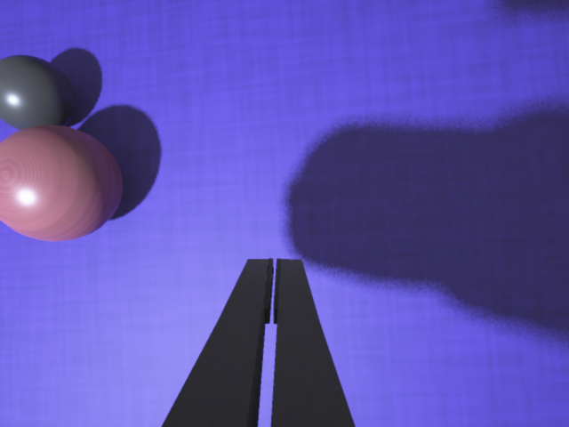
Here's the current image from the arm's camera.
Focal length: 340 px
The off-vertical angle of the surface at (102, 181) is 13°.
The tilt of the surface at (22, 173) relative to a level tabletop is 12°.
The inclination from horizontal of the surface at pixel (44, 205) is 37°.
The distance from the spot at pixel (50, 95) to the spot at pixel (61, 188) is 6 cm.
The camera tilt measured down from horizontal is 82°.
